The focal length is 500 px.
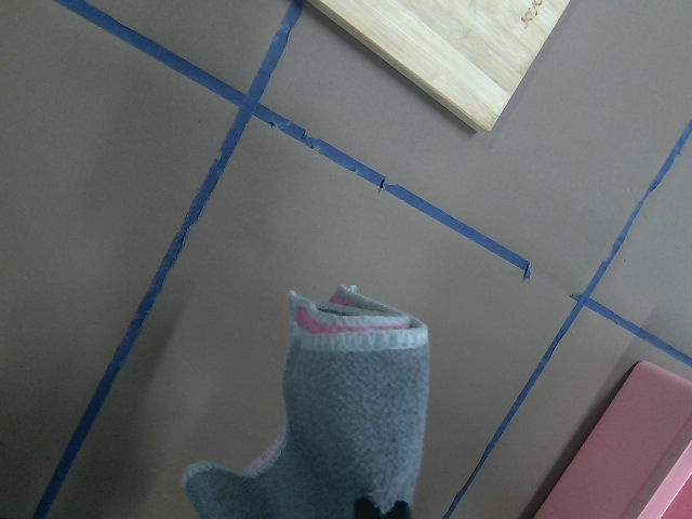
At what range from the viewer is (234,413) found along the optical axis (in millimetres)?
448

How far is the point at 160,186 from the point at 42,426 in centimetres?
21.6

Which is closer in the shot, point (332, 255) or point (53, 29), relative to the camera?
point (53, 29)

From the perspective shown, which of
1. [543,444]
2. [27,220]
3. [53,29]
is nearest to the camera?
[53,29]

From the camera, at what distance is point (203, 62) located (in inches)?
14.08

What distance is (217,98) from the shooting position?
36.8cm

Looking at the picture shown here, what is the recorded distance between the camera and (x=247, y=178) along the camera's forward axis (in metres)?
0.391

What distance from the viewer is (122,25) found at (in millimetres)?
337

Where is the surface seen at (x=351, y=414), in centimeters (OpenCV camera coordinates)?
(0.2, 5.1, 16.8)

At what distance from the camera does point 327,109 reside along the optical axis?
1.290 feet

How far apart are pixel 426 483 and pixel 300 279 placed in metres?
0.282

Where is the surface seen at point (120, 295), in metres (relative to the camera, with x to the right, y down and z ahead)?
(-0.174, 0.026, 0.388)

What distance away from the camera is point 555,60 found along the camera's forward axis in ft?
1.445

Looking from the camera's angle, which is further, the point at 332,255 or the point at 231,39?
the point at 332,255

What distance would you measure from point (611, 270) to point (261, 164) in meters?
0.385

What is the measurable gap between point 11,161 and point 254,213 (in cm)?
16.9

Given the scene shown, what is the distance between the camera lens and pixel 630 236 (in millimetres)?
527

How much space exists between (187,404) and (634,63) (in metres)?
0.509

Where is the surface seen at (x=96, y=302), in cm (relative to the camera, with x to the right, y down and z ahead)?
(-19.1, 3.0, 38.5)

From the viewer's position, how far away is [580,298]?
53.2cm

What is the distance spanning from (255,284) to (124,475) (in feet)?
0.662

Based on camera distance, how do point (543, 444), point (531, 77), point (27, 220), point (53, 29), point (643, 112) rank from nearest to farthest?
point (53, 29), point (27, 220), point (531, 77), point (643, 112), point (543, 444)

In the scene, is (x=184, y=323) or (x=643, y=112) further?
(x=643, y=112)
